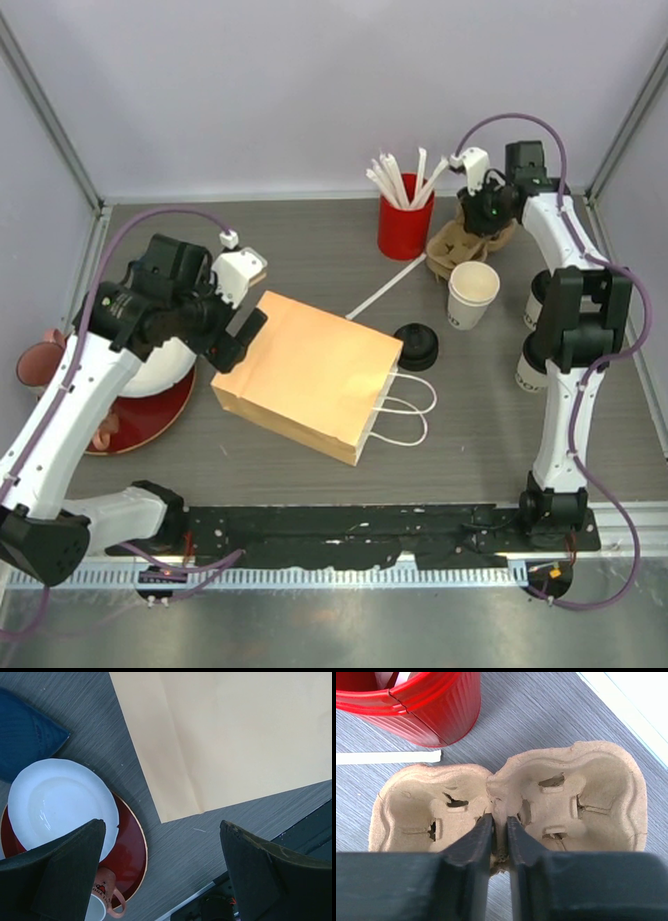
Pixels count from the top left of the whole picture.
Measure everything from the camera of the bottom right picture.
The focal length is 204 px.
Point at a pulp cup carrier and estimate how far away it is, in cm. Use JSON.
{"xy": [585, 791], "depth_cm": 16.8}
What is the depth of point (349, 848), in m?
0.229
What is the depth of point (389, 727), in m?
0.128
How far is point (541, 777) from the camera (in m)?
0.153
